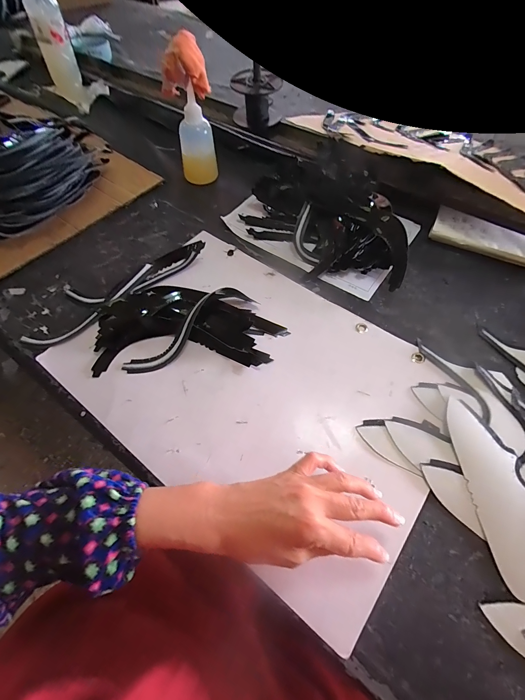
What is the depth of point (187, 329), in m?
0.394
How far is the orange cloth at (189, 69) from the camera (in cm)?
47.5
